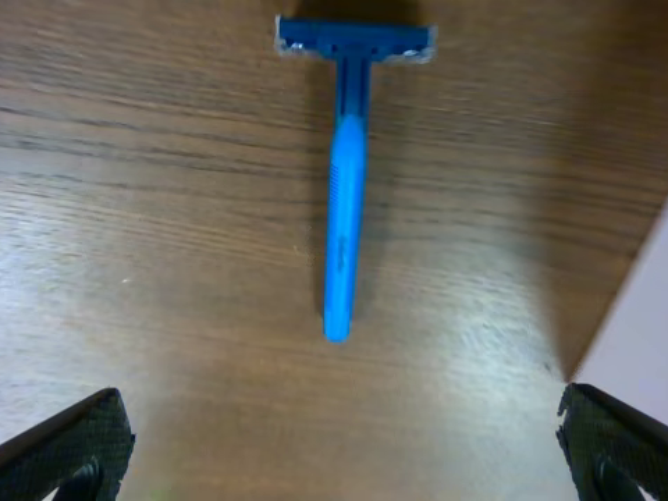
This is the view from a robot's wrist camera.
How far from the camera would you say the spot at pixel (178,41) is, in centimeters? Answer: 13.2 cm
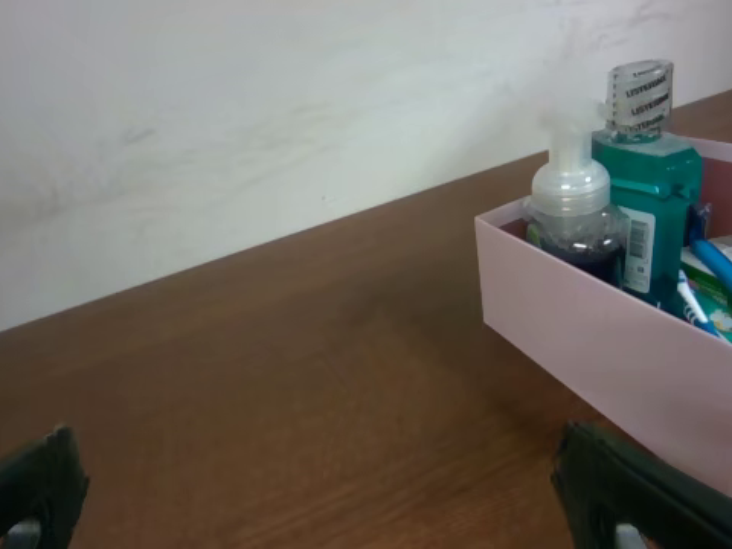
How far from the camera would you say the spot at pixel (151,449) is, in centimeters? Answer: 34.9 cm
